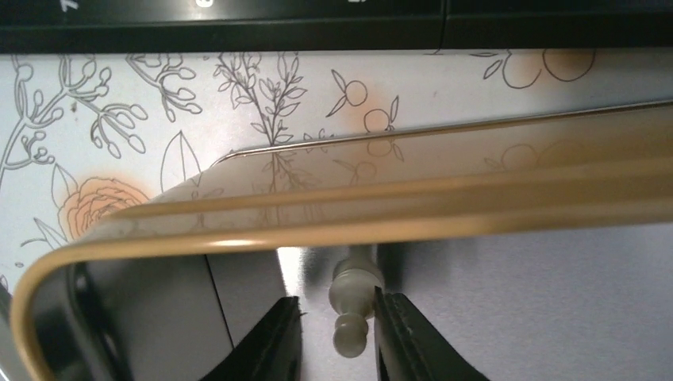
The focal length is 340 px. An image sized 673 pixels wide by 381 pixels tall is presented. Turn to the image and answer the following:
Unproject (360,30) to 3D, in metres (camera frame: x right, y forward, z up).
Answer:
(0.005, 0.068, 0.033)

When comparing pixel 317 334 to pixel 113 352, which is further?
pixel 317 334

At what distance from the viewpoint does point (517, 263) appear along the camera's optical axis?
0.093m

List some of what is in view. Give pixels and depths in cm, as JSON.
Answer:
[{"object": "gold tin", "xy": [413, 226], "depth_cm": 3.7}, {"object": "small cream pawn", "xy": [351, 295], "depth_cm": 9.4}]

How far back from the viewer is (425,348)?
2.47 inches

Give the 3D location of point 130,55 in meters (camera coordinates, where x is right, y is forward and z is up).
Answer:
(-0.057, 0.093, 0.038)

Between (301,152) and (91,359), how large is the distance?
60mm

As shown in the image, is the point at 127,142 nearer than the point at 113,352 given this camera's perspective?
No

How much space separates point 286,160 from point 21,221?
0.108 m

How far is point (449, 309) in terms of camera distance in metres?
0.102

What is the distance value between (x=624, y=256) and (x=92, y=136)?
155mm

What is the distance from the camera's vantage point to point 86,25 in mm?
76

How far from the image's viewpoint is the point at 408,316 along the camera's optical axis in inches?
2.97

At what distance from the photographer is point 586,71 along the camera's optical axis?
7.8 centimetres

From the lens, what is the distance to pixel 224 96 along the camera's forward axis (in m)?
0.093

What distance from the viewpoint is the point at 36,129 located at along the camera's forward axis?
0.345 feet

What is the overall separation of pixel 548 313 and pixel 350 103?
8.2 centimetres

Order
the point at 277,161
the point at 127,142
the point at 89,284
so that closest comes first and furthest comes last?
the point at 89,284 → the point at 277,161 → the point at 127,142
